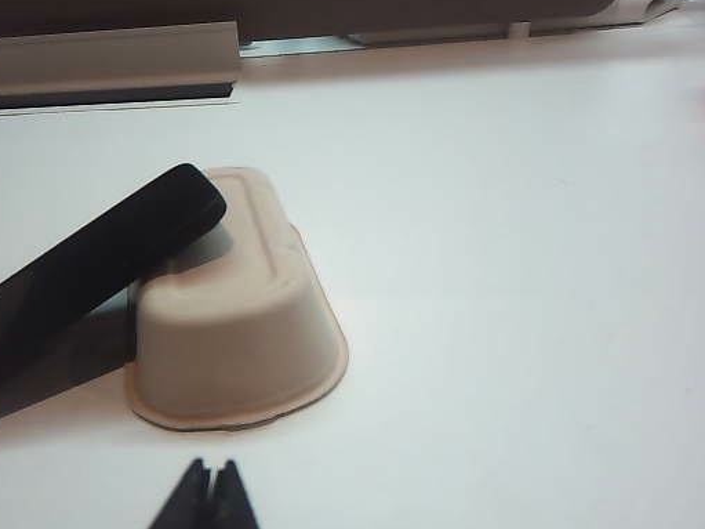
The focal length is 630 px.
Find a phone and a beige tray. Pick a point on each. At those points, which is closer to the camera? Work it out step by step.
Phone: at (80, 279), depth ≈ 30.9 cm
Beige tray: at (239, 326), depth ≈ 27.9 cm
Comparison: 27.9 < 30.9
Closer to the camera: beige tray
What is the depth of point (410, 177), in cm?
47.6
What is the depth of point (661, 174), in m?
0.44
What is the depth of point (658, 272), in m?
0.35
